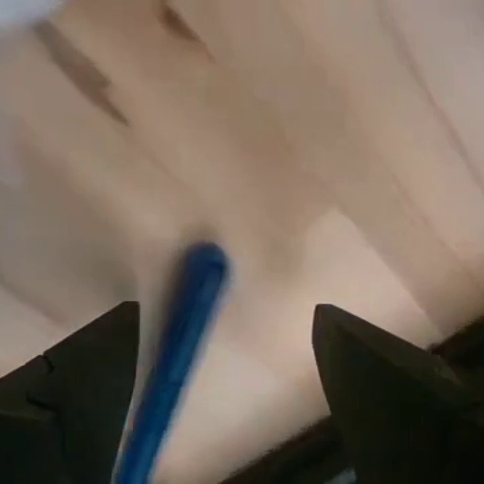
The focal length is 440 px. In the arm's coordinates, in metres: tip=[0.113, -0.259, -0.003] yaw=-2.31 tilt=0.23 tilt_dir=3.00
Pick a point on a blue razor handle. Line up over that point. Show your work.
Blue razor handle: at (178, 352)
Going straight down, the gripper lands at: (227, 291)
Error right in the image ~ -0.014 m
Error up in the image ~ -0.013 m
Image right, in the arm's axes = (cos(yaw), sin(yaw)) = (cos(-2.31), sin(-2.31)) = (-0.674, -0.739)
Image up, in the arm's axes = (-sin(yaw), cos(yaw)) = (0.739, -0.674)
Move = error right * image right + error up * image up = -0.014 * (-0.674, -0.739) + (-0.013) * (0.739, -0.674) = (0.000, 0.019) m
Target = tip + move = (0.113, -0.259) + (0.000, 0.019) = (0.113, -0.240) m
Distance to move = sqrt(0.000**2 + 0.019**2) = 0.019 m
Lined up already (within 0.02 m)? 0.019 < 0.02, so yes
